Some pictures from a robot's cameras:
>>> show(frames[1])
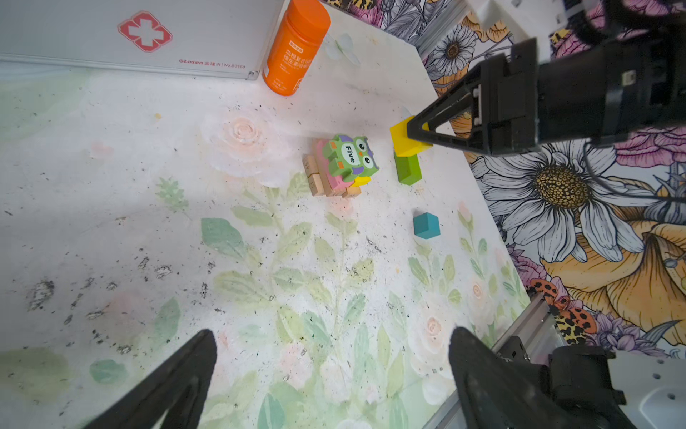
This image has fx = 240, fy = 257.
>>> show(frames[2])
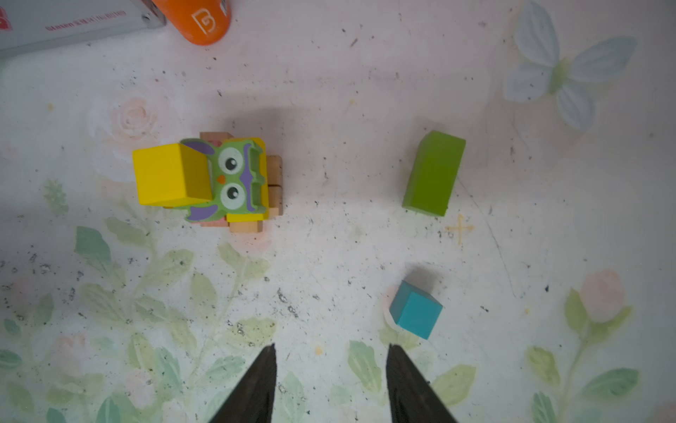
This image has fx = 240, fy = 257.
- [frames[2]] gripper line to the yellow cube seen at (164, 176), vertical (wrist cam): 5 centimeters up
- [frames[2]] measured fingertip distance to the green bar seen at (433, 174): 16 centimeters
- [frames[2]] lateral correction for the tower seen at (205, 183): left
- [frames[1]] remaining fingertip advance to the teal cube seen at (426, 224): 28 centimeters
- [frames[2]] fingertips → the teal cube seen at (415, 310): 13 centimeters
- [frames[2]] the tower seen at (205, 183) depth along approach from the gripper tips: 9 centimeters
